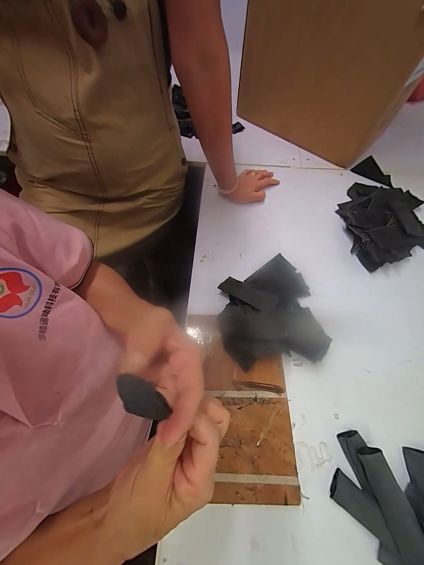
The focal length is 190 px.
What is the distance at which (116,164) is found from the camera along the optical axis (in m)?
0.40

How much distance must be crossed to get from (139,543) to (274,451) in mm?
233

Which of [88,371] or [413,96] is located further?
[413,96]

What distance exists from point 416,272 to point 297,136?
2.522ft

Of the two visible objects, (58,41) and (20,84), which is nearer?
(58,41)

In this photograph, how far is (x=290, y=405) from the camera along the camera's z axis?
326 mm

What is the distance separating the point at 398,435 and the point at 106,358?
18.56 inches

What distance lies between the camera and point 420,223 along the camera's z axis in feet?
1.54

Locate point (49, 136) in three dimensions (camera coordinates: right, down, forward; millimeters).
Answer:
(-294, -263, 343)

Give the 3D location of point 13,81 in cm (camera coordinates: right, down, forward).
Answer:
(-31.6, -31.9, 30.1)

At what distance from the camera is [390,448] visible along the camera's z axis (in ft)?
0.99

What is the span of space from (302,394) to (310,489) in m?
0.12

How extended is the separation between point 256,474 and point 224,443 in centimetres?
5.8

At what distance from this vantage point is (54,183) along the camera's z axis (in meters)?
0.45

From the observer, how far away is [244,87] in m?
0.58

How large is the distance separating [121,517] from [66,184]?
58.1 cm

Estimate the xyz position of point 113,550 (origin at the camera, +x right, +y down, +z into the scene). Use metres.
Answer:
(-0.067, 0.182, 0.129)

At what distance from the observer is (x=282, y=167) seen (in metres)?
0.60

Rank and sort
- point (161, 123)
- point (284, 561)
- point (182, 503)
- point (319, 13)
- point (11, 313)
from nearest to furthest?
point (182, 503) < point (11, 313) < point (284, 561) < point (319, 13) < point (161, 123)

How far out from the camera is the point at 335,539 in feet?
0.86

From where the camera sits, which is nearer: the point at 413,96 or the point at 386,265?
the point at 386,265

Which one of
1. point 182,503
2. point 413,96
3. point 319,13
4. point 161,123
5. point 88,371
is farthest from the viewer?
point 413,96

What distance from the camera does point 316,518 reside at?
0.889 ft
